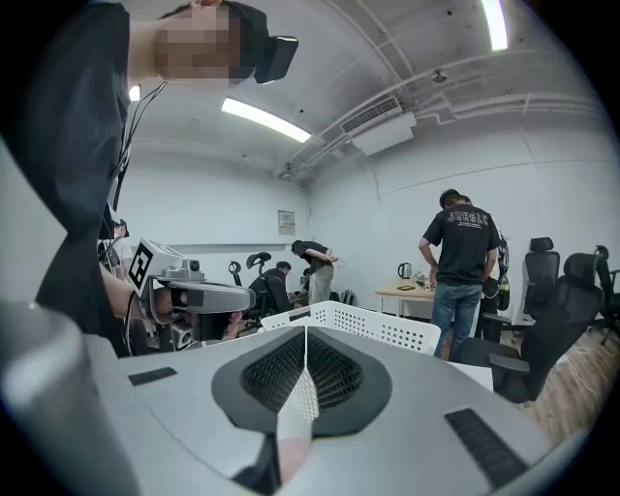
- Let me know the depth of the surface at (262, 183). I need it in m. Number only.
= 3.05
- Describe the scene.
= A fisheye view shows a white-walled room with several people, black office chairs and a wooden-topped table by the wall. In the foreground are grey gripper parts and a white perforated container, with a person in dark clothing close by on the left. Long lights and exposed pipes run across the ceiling.
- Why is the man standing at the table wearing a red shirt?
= His shirt is black, not red.
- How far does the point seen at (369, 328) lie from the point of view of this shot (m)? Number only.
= 0.37
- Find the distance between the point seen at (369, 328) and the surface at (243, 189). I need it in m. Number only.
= 3.24
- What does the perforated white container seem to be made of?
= It looks like it's made of plastic.
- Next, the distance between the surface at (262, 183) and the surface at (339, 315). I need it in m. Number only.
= 3.33
